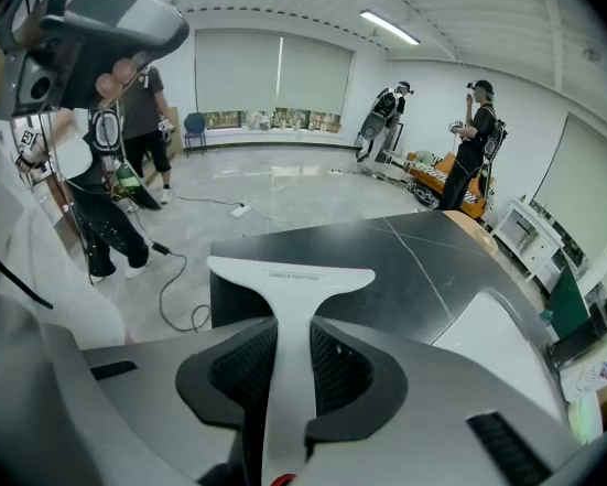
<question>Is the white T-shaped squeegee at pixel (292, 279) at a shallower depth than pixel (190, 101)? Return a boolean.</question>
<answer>True</answer>
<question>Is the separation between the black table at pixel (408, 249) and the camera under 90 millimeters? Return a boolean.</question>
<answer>False</answer>
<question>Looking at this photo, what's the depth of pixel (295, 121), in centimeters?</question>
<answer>The camera is 343.1 centimeters from pixel (295, 121).</answer>
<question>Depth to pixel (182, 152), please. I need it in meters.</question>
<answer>I'd say 2.768 meters.</answer>
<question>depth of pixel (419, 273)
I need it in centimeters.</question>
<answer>Maybe 18.3 centimeters.</answer>
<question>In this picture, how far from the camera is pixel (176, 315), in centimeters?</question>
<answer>Pixel (176, 315) sits about 77.2 centimeters away.</answer>
